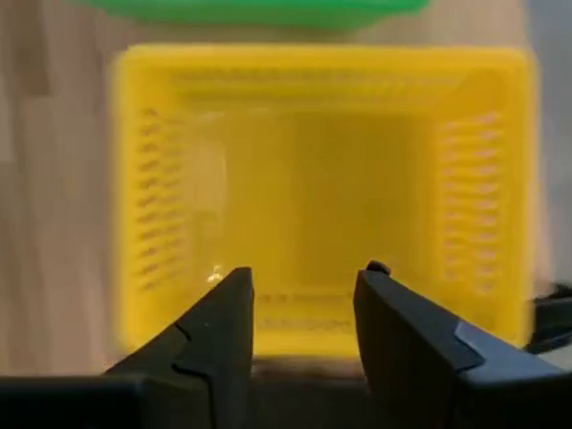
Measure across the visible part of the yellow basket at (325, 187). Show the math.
Actual size: about 16.1 cm
Edges: (116, 203), (534, 203)
Size in pixels = 534 - 116 = 418 px
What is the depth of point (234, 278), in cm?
9.8
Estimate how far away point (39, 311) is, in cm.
37.3
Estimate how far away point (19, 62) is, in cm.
36.3
